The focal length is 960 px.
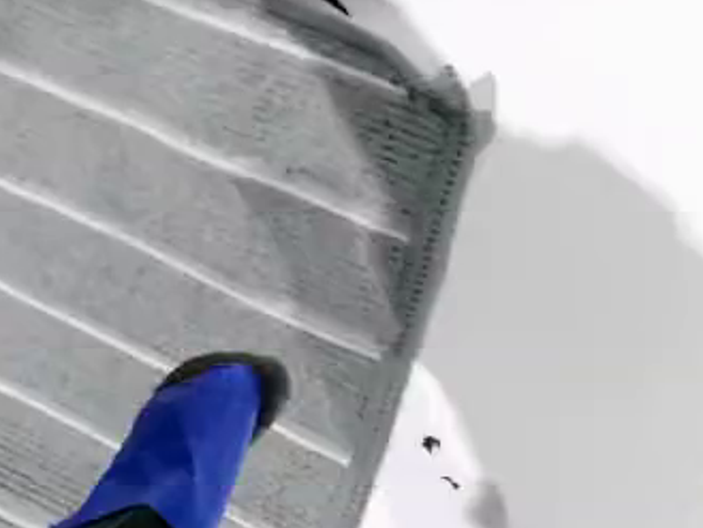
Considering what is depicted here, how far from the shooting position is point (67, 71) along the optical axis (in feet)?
0.600

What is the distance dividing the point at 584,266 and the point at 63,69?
10.3cm

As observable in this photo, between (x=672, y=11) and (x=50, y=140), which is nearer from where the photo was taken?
(x=672, y=11)

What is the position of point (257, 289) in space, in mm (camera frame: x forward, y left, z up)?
(177, 17, -5)

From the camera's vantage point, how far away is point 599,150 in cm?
14.9

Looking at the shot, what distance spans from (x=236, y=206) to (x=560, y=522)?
79mm

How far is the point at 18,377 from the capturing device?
7.93 inches

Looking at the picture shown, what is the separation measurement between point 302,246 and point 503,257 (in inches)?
1.42

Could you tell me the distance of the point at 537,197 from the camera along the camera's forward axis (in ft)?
0.507

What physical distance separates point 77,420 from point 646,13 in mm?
133

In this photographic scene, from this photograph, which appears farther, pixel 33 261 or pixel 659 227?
pixel 33 261

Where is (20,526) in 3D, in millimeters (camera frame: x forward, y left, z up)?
(208, 72, -57)

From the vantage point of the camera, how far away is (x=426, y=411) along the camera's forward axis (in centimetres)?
17.1

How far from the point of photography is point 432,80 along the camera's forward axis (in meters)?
0.157

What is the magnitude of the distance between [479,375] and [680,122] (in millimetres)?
52

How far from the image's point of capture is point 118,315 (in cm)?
18.9

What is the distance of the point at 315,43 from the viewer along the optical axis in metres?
0.163

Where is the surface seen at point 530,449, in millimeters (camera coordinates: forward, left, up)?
(164, -30, -32)

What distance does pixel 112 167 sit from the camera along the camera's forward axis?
18.3cm
